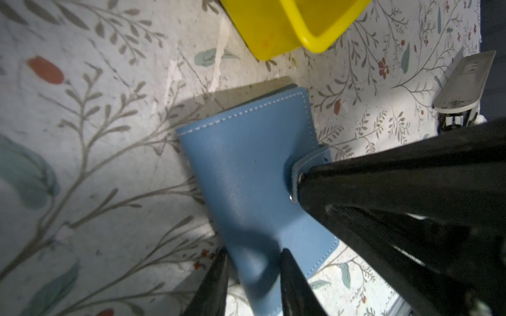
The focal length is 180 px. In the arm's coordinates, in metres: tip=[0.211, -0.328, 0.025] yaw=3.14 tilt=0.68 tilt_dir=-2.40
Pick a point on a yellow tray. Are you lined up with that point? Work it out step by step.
Yellow tray: pixel (276, 25)
Where the gripper would land, going straight down: (252, 258)
Offset right in the image ≈ -0.002 m
Offset up in the image ≈ 0.100 m
Image right, in the arm's axes = (cos(yaw), sin(yaw)) = (cos(3.14), sin(3.14)) = (-1.000, 0.002)
Image up, in the arm's axes = (-sin(yaw), cos(yaw)) = (-0.002, -1.000)
Move = offset right * image right + offset up * image up = -0.002 * (-1.000, 0.002) + 0.100 * (-0.002, -1.000) = (0.002, -0.100) m
New position = tip + move = (0.211, -0.328) + (0.002, -0.100) = (0.213, -0.428) m
Length of the move = sqrt(0.002^2 + (-0.100)^2) = 0.100 m
Lined up (within 0.02 m)? 0.100 >= 0.02, so no
